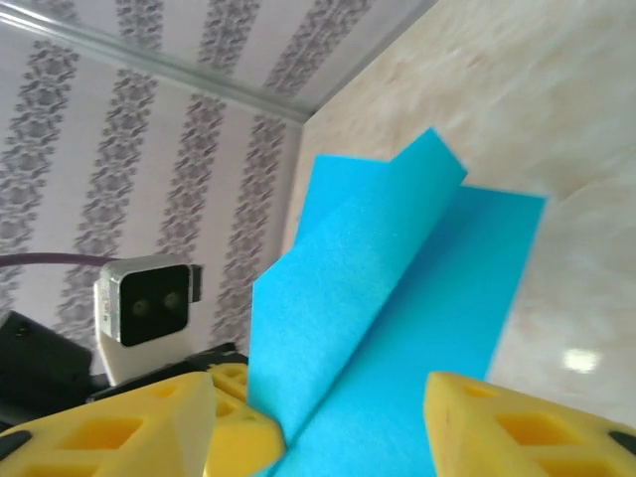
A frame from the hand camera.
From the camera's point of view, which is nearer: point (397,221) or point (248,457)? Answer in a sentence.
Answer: Of point (397,221) and point (248,457), the one in front from the camera's view is point (397,221).
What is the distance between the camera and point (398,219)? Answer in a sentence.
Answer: The camera sees point (398,219) at a depth of 5.1in.
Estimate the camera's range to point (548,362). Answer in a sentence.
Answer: Along the camera's viewing axis, point (548,362) is 9.4in out.
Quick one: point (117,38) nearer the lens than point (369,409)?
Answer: Nope
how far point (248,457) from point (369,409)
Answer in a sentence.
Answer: A string stretched from point (248,457) to point (369,409) would measure 2.1in.
